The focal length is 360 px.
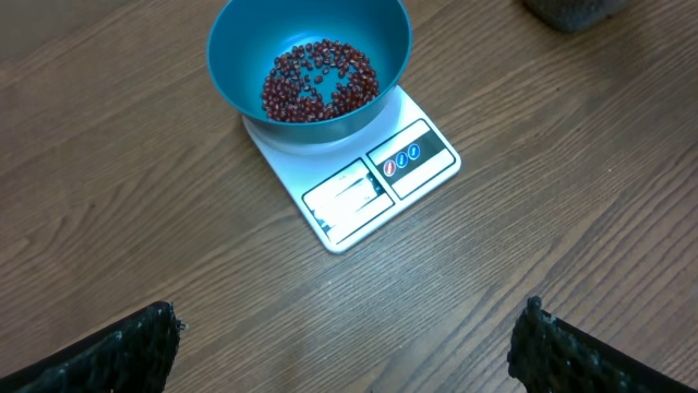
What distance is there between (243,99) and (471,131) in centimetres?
22.5

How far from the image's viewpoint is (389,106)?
0.349 meters

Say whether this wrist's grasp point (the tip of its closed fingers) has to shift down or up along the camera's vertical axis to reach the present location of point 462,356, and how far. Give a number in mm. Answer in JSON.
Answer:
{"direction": "down", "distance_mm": 96}

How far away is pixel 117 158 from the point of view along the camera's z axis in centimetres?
37.6

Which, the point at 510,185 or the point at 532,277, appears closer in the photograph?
the point at 532,277

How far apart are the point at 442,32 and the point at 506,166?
0.180 m

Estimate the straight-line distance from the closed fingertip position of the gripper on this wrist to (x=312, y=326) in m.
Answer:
0.224

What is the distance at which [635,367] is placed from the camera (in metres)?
0.062

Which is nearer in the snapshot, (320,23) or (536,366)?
(536,366)

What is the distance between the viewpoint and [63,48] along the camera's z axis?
43.9cm

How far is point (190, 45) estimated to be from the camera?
0.427 m

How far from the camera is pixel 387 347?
0.965 feet

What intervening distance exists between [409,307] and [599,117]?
0.274 meters

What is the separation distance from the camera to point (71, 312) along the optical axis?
12.61 inches

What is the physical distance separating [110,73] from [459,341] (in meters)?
0.480

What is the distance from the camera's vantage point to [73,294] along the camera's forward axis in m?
0.326

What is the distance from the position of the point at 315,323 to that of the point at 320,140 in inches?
6.15

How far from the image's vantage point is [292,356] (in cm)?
29.6

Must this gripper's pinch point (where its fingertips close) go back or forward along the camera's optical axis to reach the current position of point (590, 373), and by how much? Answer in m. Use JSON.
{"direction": "back", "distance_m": 0.029}

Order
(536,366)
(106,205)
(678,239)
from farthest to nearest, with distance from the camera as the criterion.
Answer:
1. (106,205)
2. (678,239)
3. (536,366)

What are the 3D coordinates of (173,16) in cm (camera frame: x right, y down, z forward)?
(-22.4, -22.9, 44.6)

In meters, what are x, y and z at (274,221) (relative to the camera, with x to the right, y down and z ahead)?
(-0.073, 0.023, 0.340)

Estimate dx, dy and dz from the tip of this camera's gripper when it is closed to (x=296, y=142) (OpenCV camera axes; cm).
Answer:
(-4.4, -8.0, 20.2)

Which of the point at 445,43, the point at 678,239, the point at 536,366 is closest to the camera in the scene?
the point at 536,366

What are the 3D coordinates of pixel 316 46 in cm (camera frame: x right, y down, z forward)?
(-3.4, -15.1, 35.4)

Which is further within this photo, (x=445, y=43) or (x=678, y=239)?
(x=445, y=43)

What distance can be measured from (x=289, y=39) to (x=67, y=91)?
0.282 metres
